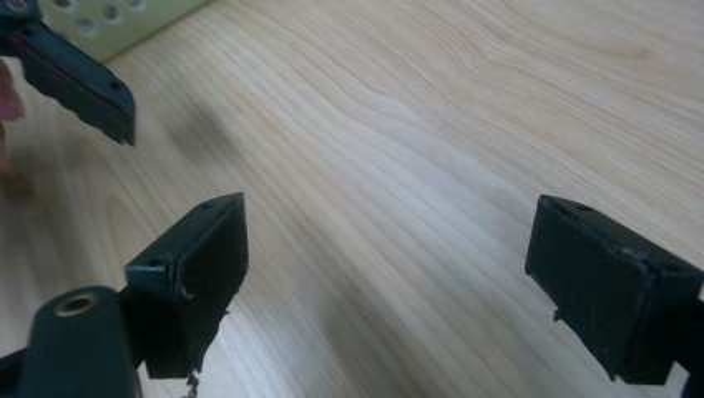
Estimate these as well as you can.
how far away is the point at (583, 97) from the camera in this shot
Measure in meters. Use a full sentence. The range from the camera to the point at (583, 97) is 0.15 m.
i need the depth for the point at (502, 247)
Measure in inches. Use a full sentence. The camera sees the point at (502, 247) at a depth of 5 in.
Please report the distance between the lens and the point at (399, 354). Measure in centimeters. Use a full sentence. The point at (399, 354) lies at roughly 12 cm from the camera.
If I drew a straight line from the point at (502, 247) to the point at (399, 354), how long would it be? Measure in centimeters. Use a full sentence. The Euclidean distance from the point at (502, 247) to the point at (399, 354) measures 5 cm.
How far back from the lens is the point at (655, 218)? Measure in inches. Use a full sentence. From the viewpoint of this photo, the point at (655, 218) is 5 in away.
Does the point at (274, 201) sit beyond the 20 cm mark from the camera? No
